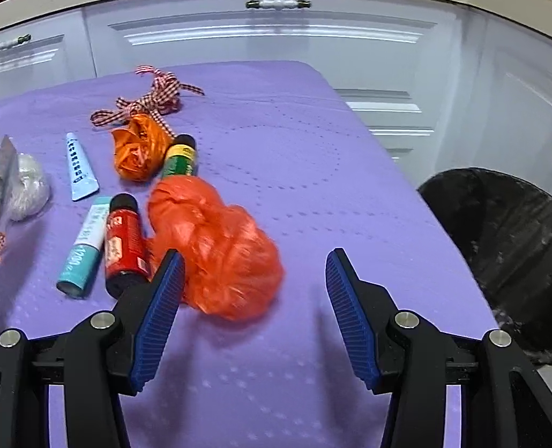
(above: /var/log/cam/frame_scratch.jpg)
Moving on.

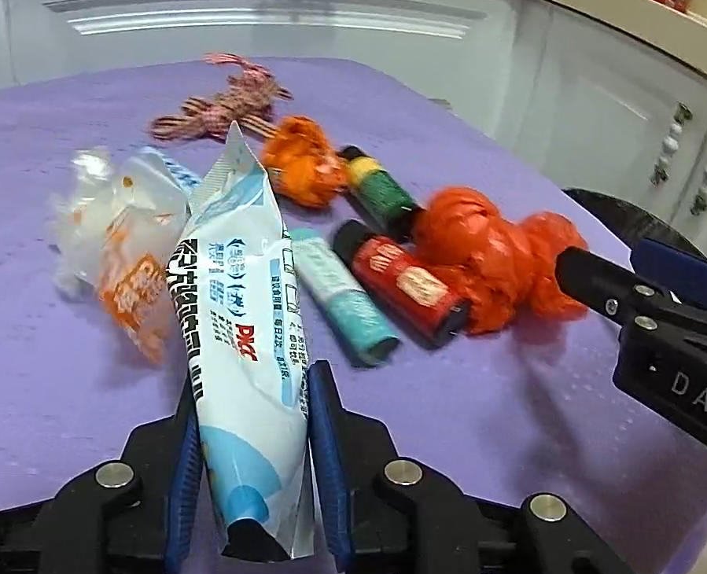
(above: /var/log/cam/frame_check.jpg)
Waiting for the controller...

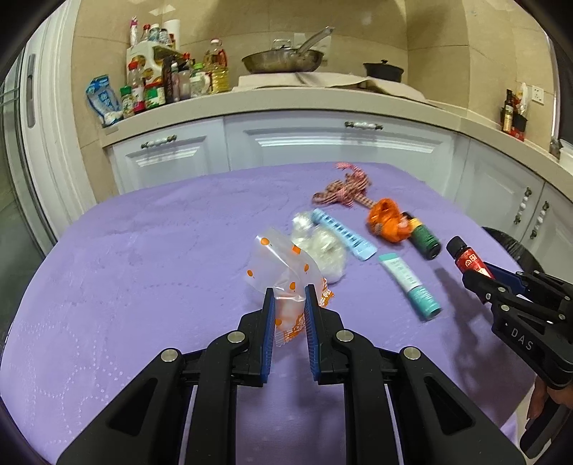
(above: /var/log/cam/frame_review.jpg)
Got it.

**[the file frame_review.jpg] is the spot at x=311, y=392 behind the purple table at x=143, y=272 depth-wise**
No.

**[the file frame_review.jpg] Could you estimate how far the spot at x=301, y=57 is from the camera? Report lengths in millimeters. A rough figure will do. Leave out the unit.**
549

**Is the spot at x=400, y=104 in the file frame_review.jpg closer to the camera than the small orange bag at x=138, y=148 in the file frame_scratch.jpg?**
No.

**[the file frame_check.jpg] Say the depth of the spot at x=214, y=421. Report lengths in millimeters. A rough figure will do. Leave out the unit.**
95

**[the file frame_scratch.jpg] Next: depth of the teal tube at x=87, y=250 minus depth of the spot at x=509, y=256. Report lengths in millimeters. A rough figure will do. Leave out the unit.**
-201

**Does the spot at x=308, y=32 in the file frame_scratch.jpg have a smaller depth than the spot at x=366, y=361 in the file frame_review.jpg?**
No.

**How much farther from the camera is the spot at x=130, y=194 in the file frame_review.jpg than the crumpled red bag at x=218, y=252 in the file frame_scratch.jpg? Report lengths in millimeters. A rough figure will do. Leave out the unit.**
249

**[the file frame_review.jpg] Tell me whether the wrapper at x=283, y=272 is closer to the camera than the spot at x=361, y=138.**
Yes.

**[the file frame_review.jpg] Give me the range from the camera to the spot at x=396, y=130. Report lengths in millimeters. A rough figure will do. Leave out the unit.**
565

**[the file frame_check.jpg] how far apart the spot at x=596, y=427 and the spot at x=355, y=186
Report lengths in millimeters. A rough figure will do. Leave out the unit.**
173

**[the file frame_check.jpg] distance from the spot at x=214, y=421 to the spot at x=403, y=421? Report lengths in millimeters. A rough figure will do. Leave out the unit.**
90

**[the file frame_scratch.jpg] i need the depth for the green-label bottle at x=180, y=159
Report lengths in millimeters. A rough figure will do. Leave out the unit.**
217

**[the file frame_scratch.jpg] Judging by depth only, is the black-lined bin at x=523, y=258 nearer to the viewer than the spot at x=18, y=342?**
No.

